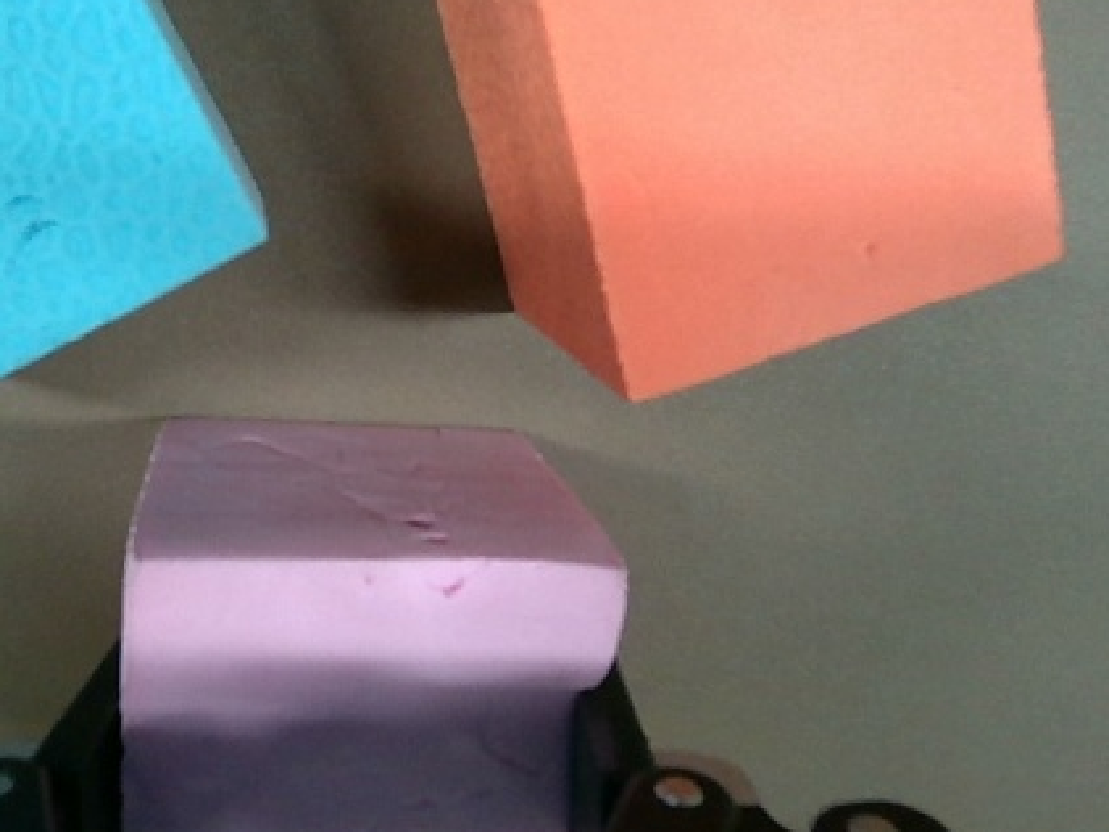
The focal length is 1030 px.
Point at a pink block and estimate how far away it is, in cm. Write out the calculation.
Pixel: (375, 614)
Edge pixels: (122, 688), (583, 688)
Apparent span = 583 - 122 = 461 px
Real span ≈ 6.0 cm
Depth = focal length × real span / apparent span = 1030 × 6.0 / 461 = 13.4 cm
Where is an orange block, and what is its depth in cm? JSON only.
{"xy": [749, 75], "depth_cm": 12.0}
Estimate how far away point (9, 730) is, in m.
0.18
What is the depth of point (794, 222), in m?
0.12
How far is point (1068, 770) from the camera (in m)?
0.23
